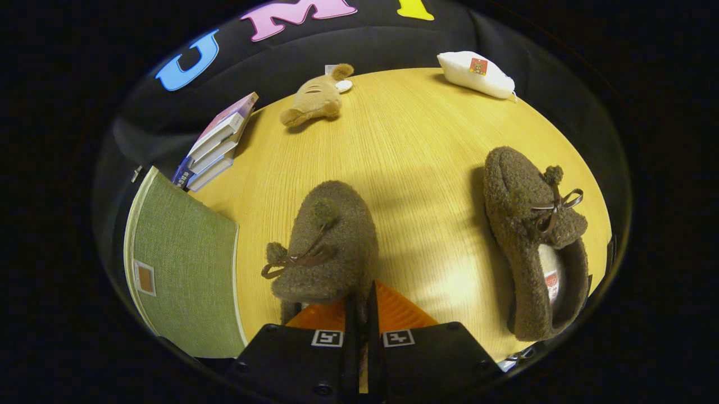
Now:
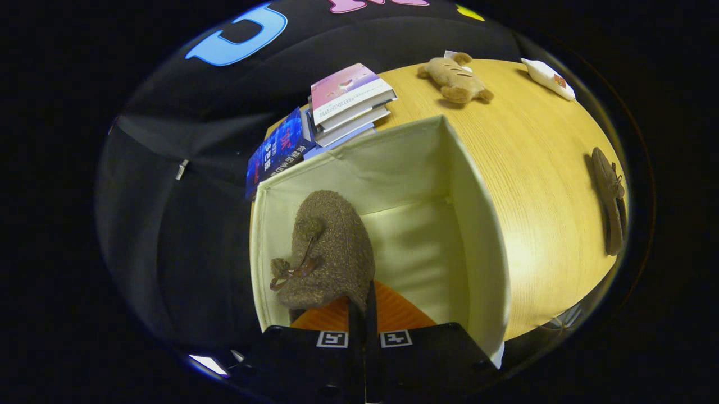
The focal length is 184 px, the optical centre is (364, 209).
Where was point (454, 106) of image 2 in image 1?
[294, 131]
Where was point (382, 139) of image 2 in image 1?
[159, 180]
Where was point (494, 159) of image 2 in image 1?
[287, 186]
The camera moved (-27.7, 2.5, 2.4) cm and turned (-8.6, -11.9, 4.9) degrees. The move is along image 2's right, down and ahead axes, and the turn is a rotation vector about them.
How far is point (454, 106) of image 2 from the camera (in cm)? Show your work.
Match in image 1: (294, 131)
Lens distortion: too large to triangulate
Estimated depth ≈ 29.8 cm
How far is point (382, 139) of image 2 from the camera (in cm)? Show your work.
Match in image 1: (159, 180)
Lens distortion: too large to triangulate
Estimated depth ≈ 14.8 cm
